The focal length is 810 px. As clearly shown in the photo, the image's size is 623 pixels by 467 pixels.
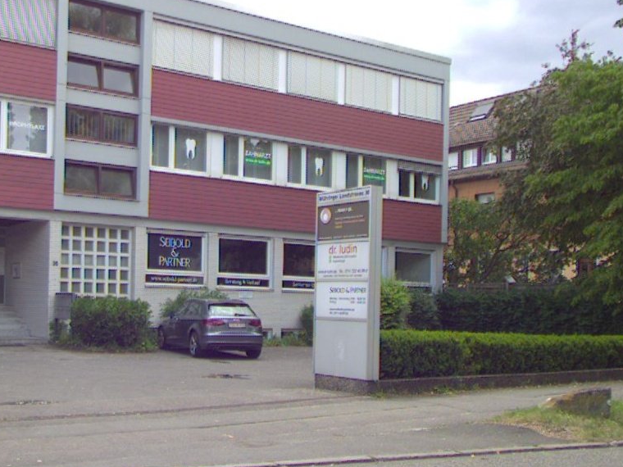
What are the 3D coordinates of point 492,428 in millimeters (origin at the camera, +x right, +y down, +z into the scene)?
(2157, 2312, 10363)

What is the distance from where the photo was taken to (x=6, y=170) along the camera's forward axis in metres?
21.2

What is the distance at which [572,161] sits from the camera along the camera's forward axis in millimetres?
26109

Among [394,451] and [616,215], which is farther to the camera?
[616,215]

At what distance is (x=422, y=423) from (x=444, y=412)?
0.91 meters

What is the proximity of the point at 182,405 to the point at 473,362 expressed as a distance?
20.3 ft

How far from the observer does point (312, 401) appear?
38.6ft

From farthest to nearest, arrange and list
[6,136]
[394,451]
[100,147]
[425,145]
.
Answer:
[425,145] → [100,147] → [6,136] → [394,451]

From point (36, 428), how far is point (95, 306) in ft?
37.9

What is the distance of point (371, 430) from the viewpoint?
33.3ft

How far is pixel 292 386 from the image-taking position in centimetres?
1328

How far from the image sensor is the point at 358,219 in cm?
1313

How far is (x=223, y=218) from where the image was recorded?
85.3 ft

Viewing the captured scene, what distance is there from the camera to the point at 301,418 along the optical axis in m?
10.6

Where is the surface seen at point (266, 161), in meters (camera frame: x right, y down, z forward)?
(-1.58, -2.31, 27.55)

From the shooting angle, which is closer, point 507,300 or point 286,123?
point 286,123

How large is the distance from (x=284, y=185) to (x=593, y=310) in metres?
10.4

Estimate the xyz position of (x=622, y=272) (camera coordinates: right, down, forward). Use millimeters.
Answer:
(8697, 1136, 25310)

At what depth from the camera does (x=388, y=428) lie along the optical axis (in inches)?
403

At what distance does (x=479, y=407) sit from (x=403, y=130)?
20656 mm

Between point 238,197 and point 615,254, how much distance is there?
35.9 feet

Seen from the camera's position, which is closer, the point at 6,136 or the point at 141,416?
the point at 141,416

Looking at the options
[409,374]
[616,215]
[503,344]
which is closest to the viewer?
[409,374]
